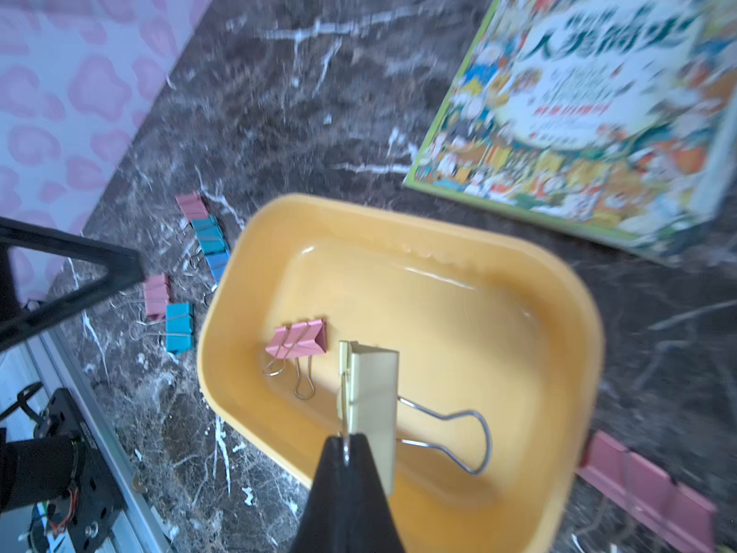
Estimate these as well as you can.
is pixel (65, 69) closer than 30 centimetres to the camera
nope
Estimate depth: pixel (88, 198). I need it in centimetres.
Looks like 50.1 centimetres.
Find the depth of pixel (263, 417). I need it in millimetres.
Depth: 222 millimetres.
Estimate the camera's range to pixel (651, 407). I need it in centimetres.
The camera is 19.1 centimetres from pixel (651, 407).
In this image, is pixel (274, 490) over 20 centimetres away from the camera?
yep
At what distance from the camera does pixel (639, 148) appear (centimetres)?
Approximately 21.7 centimetres.
